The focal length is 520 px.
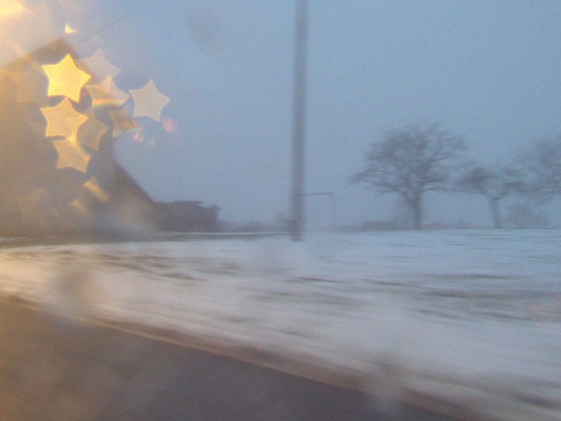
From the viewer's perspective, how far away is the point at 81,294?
9550 mm

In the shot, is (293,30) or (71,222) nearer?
(293,30)

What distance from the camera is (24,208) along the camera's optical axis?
28556mm

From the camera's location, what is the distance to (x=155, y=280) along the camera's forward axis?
9.90 meters

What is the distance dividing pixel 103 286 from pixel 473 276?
6679 millimetres

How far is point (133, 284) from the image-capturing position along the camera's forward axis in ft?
32.6

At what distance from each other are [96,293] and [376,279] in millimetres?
4925

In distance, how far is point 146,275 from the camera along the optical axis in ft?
34.1

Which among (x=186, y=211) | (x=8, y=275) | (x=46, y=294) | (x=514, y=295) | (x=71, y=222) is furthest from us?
(x=186, y=211)

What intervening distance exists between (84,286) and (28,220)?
21.0 metres

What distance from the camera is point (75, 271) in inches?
457

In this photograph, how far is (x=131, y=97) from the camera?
2.76 metres

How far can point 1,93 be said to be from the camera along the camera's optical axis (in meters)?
27.9

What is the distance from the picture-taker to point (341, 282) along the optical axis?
8.48m

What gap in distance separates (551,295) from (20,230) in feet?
90.7

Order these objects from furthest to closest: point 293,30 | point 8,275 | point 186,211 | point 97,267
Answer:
point 186,211 → point 8,275 → point 97,267 → point 293,30

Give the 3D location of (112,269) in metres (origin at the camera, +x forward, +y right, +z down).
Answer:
(11.15, -3.51, 1.19)

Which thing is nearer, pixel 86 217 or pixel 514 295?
pixel 514 295

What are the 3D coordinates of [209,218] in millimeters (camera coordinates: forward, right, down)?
(41832, -5619, 601)

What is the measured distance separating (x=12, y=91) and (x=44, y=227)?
7218 millimetres

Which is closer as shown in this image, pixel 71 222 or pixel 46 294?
pixel 46 294

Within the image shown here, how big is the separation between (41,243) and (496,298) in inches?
912

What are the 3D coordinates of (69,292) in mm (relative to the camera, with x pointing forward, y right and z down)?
(9701, -3825, 1440)
